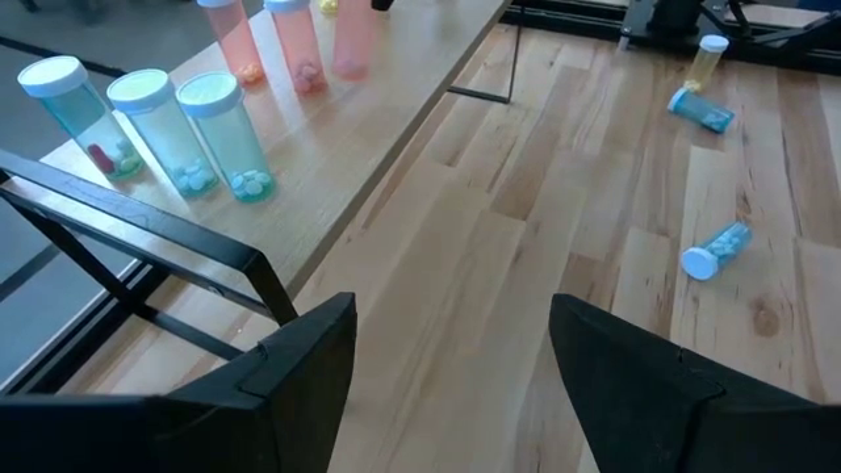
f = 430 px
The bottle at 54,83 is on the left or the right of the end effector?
Left

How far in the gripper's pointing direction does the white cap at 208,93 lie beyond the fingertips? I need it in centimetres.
10.7 centimetres

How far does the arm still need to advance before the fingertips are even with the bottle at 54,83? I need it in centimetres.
11.2 centimetres

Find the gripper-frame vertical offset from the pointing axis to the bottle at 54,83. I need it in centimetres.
Up: 5.7 centimetres

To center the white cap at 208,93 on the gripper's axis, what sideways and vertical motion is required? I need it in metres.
Left: 0.109 metres, up: 0.052 metres

